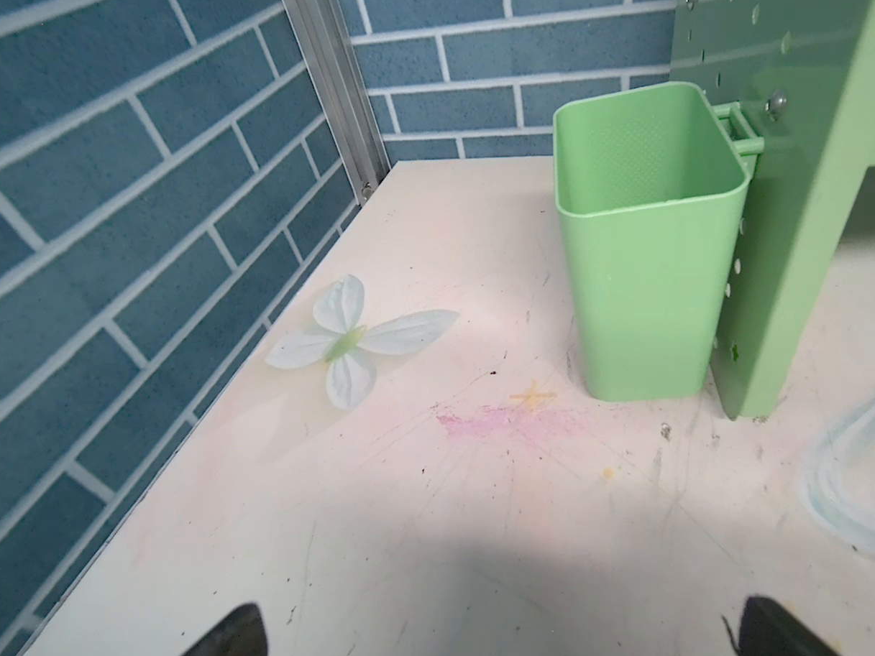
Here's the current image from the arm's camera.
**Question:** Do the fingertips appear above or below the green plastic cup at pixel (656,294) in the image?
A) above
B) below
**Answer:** B

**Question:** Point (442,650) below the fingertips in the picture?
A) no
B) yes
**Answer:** B

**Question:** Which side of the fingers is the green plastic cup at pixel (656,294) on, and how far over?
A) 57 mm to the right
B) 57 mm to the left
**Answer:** A

